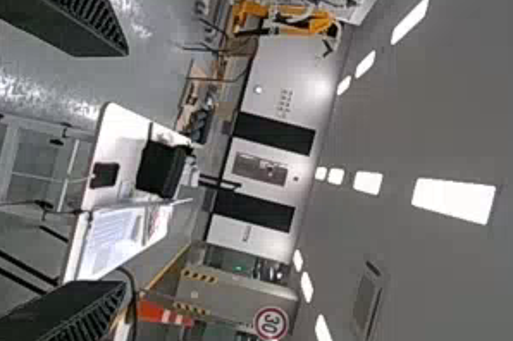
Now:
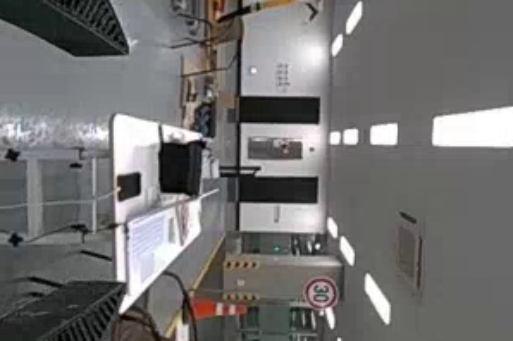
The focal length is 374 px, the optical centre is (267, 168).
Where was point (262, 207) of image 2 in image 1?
[234, 224]
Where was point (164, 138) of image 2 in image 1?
[152, 136]
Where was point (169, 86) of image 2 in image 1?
[172, 85]
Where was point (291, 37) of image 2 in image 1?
[302, 67]
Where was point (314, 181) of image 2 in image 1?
[290, 210]
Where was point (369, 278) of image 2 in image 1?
[321, 319]
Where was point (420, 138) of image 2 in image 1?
[401, 194]
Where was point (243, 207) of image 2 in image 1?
[215, 219]
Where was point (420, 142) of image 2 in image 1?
[401, 197]
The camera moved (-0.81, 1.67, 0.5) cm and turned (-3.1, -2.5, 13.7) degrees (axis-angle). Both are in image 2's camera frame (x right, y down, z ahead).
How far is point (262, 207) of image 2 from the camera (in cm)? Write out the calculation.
In image 1: (234, 224)
Lens distortion: small
Without the rotation = (234, 224) rotated by (3.1, 2.5, -13.7) degrees = (262, 208)
Disparity in y = 208 - 207 = 1 px, too small to triangulate
Depth by eye ≈ 911.0 cm
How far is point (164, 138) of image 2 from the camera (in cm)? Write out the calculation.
In image 1: (152, 136)
Lens distortion: small
Without the rotation = (152, 136) rotated by (3.1, 2.5, -13.7) degrees = (162, 142)
Disparity in y = 142 - 138 = 4 px, too small to triangulate
Depth by eye ≈ 153.5 cm
